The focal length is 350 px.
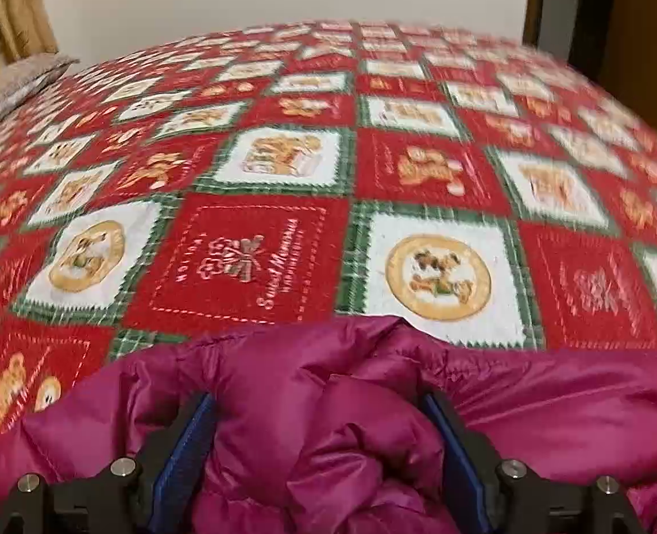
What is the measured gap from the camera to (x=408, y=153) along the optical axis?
0.24 meters

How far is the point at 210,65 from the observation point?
1.601 feet

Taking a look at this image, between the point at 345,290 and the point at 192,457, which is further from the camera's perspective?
the point at 345,290

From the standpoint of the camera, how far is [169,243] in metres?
0.18

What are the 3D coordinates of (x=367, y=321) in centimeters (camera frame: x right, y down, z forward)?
(1.3, 1.8, 11.4)

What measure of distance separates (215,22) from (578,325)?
6.549 feet

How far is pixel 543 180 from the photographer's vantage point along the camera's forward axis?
0.23 m

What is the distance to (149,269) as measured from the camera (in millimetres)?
165

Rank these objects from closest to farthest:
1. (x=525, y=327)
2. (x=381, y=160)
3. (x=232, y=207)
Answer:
(x=525, y=327), (x=232, y=207), (x=381, y=160)

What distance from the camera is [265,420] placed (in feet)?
0.29

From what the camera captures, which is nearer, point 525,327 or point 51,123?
point 525,327

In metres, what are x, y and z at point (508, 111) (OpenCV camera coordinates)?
(0.198, -0.176, 0.327)

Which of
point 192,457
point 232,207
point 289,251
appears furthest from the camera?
point 232,207

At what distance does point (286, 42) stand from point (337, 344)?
0.68 m

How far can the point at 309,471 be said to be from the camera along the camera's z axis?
3.07 inches

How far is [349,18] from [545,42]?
269.5 cm

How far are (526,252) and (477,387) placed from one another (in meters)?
0.10

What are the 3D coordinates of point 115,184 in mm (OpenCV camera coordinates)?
(-162, -68, 232)

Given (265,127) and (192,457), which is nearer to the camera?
(192,457)

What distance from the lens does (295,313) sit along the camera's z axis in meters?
0.15

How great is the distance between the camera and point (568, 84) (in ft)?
1.53

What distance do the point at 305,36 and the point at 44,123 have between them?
1.755 ft

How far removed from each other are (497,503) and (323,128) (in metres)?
0.26
